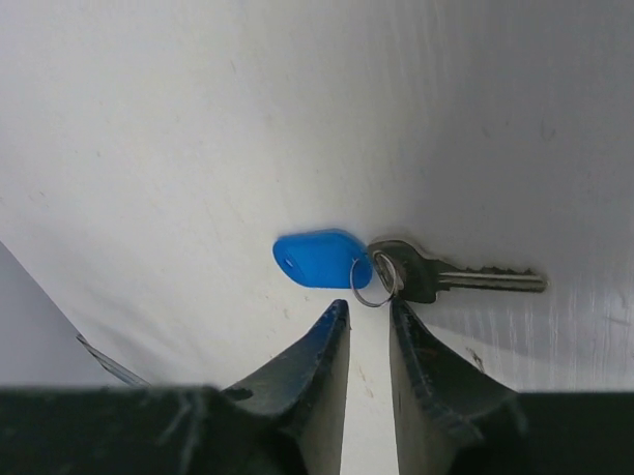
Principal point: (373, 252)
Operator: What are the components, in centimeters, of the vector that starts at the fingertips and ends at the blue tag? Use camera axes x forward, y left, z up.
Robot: (0.7, 1.9, 1.7)
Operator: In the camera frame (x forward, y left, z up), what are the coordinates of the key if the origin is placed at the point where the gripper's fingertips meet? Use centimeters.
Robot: (-1.9, -1.7, 1.1)
